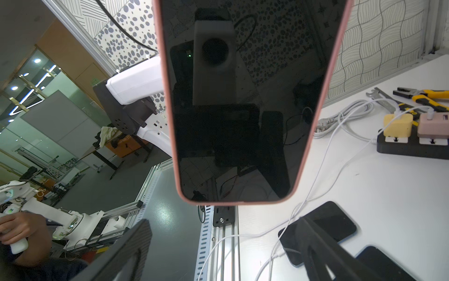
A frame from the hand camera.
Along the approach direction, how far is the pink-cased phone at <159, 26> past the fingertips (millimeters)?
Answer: 13 millimeters
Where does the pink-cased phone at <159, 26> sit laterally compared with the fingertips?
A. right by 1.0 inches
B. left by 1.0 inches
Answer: B.
